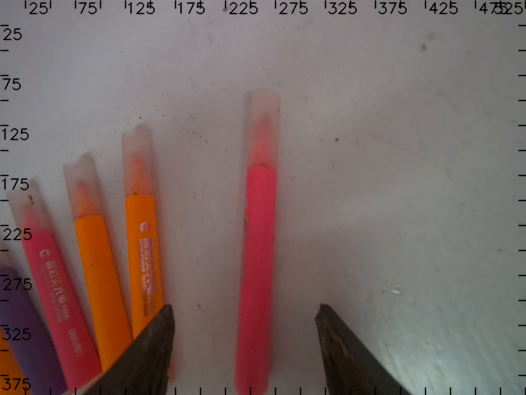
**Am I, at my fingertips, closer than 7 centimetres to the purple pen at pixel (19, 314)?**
No

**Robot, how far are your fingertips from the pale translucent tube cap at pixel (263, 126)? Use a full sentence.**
The distance separating the pale translucent tube cap at pixel (263, 126) from the fingertips is 8.8 centimetres.

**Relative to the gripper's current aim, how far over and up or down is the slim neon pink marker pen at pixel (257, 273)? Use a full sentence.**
You point straight at the slim neon pink marker pen at pixel (257, 273) after moving 0.6 centimetres to the right and 1.0 centimetres up.

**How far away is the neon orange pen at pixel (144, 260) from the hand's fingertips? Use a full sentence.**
The neon orange pen at pixel (144, 260) is located 6.2 centimetres from the end effector's fingertips.

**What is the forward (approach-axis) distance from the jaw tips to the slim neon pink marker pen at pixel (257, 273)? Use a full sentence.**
The forward distance from the fingertips along the approach axis to the slim neon pink marker pen at pixel (257, 273) is 1.5 centimetres.

